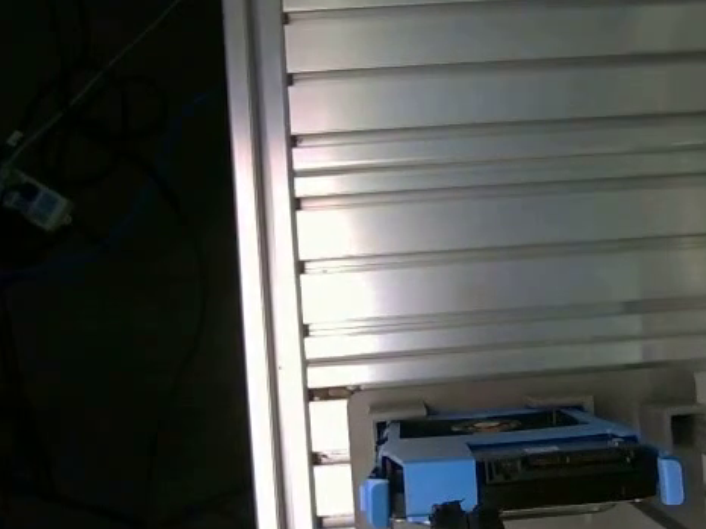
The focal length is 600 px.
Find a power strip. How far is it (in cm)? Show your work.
Location: (15, 190)
Endpoints: (3, 207), (23, 173)
Apparent size = sqrt((23 - 3)^2 + (207 - 173)^2) = 39 px
Physical size: about 7.6 cm
Distance from the camera = focal length * physical size / apparent size = 600 * 7.6 / 39 = 116.9 cm
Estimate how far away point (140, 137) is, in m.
1.190
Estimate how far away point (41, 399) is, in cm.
116.1
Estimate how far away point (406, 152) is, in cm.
37.7
